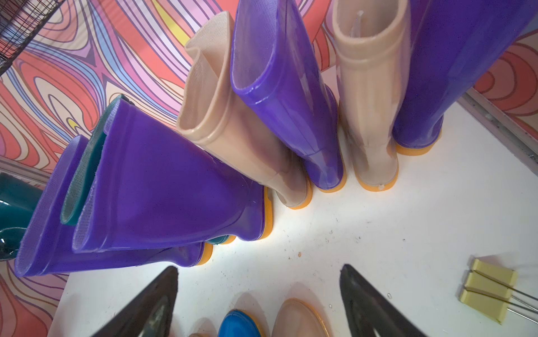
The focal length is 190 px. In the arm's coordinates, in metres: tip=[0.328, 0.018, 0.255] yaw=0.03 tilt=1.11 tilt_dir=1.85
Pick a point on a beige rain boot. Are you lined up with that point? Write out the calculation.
Beige rain boot: pixel (217, 122)
Spot straight below the gripper: (333, 294)
Offset right in the picture ≈ -0.025 m
Offset up in the picture ≈ 0.094 m
Picture right, in the arm's axes = (cos(yaw), sin(yaw)) = (cos(0.03), sin(0.03)) = (1.000, 0.030)
Picture up, in the arm's axes = (-sin(yaw), cos(yaw)) = (-0.030, 1.000)
Move = offset right * picture right + offset up * picture up = -0.025 * (1.000, 0.030) + 0.094 * (-0.030, 1.000) = (-0.028, 0.093) m
Target = tip + move = (0.328, 0.018) + (-0.028, 0.093) = (0.300, 0.111) m
Distance to move = sqrt((-0.028)^2 + 0.093^2) = 0.097 m
Lined up (within 0.02 m)? 0.097 >= 0.02, so no
